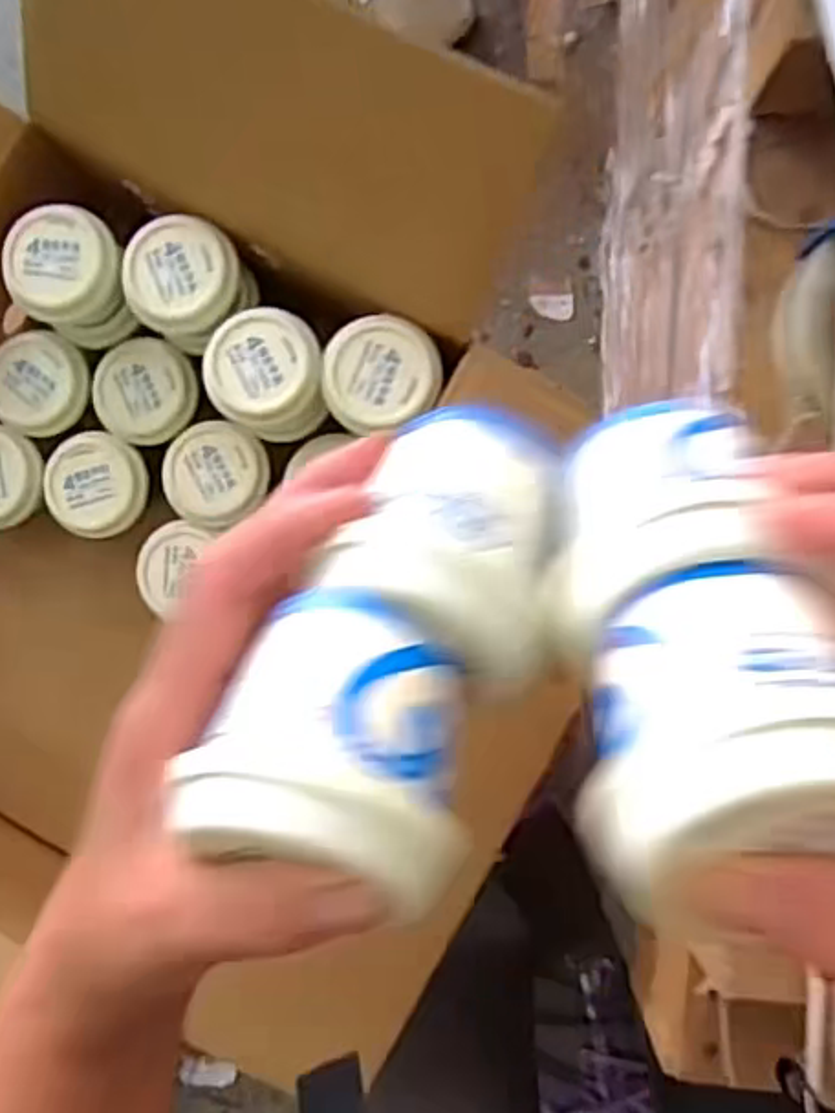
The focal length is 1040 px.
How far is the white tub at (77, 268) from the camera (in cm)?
67.7
